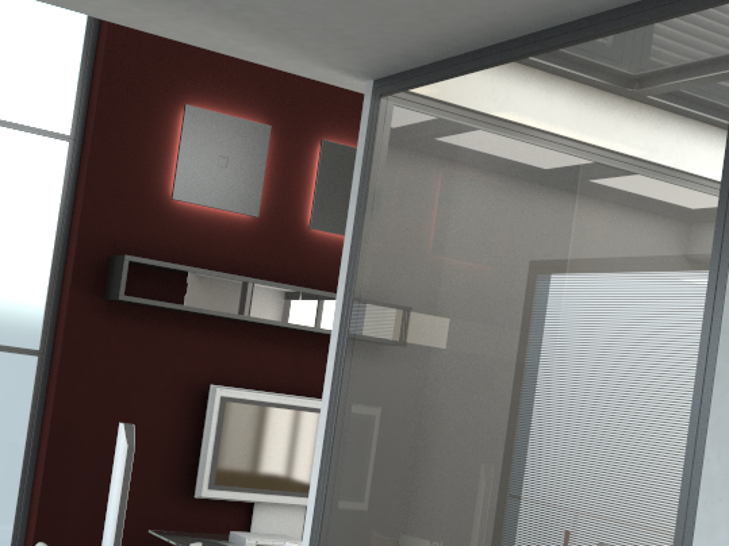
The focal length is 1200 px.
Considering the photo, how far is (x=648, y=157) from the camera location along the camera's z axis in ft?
9.99

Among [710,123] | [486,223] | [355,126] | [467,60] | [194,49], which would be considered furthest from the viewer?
[355,126]

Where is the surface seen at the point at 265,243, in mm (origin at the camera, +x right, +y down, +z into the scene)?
(-728, -211, 8859)

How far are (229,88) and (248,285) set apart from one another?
4.75 feet

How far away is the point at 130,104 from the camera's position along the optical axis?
27.4ft

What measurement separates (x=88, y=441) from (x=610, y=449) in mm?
5799

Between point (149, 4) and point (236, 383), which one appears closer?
point (149, 4)

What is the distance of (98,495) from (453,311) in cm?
518

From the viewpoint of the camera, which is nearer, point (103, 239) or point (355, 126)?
point (103, 239)

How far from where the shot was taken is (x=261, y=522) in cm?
872

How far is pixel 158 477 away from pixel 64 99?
271 centimetres

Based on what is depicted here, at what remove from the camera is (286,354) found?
8.93 metres

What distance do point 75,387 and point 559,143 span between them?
548 centimetres

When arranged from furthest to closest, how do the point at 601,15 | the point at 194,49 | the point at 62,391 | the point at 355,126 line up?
the point at 355,126 → the point at 194,49 → the point at 62,391 → the point at 601,15

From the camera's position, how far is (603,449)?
2.99m

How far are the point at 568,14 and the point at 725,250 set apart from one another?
3.01 ft

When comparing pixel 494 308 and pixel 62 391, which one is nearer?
pixel 494 308

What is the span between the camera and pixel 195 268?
27.1 feet

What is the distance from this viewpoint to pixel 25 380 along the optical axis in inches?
321

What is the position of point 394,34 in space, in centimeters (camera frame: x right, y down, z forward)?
(9, -73, 375)

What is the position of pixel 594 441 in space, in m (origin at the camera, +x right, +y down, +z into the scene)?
(0.58, 0.43, 3.02)

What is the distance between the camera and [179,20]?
3.92m

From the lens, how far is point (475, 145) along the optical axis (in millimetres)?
3708
